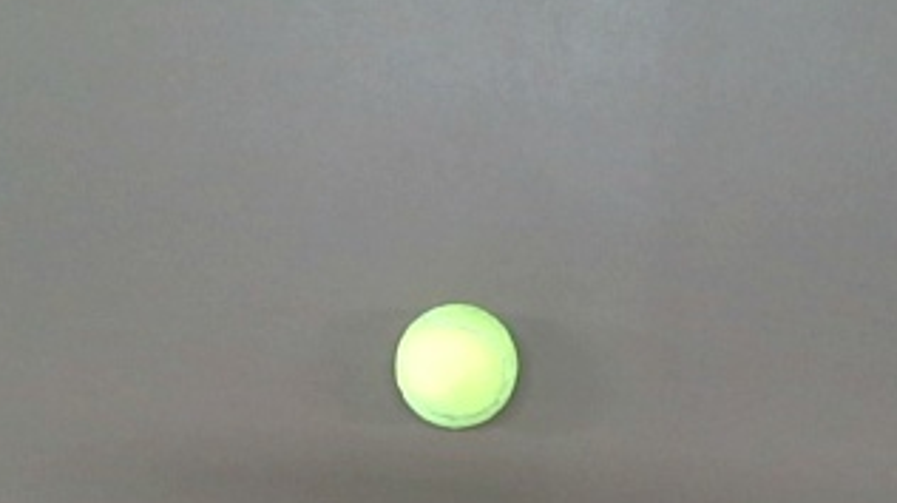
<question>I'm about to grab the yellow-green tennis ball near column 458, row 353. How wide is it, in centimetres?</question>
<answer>6.5 centimetres</answer>
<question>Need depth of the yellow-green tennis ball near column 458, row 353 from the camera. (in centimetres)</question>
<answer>57.5 centimetres</answer>
